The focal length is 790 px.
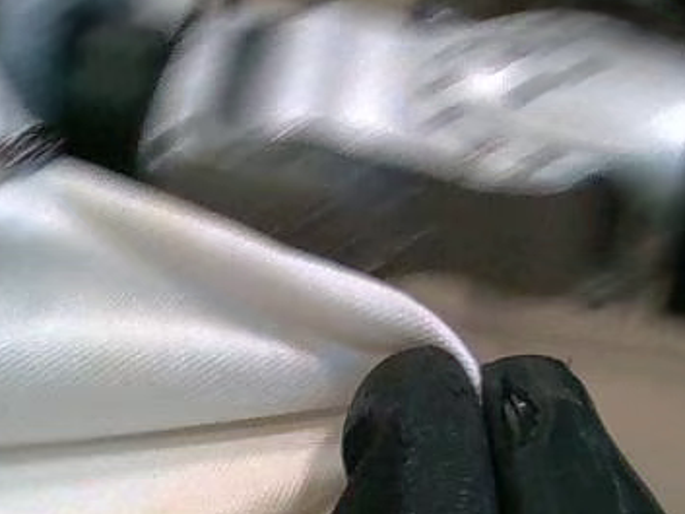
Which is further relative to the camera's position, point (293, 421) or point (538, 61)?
point (538, 61)

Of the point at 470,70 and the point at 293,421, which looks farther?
the point at 470,70

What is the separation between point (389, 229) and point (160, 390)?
0.07 m

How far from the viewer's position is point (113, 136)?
0.561 feet

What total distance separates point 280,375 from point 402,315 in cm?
1.8

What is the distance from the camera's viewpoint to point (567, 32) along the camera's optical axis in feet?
0.54

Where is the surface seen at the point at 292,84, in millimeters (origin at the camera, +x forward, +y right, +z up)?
(166, -10, 35)

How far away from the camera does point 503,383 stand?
0.279ft

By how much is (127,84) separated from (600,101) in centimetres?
9.7

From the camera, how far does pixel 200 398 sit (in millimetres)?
103

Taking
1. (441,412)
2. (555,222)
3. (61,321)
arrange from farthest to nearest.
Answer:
(555,222), (61,321), (441,412)

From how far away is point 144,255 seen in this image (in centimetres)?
10.8

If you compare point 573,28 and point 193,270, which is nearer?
point 193,270

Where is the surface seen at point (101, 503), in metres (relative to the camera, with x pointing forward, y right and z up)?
(0.103, -0.031, -0.032)

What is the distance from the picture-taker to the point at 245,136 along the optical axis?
0.16 m

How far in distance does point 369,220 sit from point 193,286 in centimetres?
6.1

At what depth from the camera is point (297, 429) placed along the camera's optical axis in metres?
0.11

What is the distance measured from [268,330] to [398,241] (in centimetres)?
6.4

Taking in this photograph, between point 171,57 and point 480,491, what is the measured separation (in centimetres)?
13.9

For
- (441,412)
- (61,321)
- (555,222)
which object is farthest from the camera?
(555,222)

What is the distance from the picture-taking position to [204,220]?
0.351 feet

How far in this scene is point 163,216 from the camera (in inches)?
4.19

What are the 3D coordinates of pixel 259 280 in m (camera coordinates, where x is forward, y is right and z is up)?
(0.103, -0.010, -0.003)
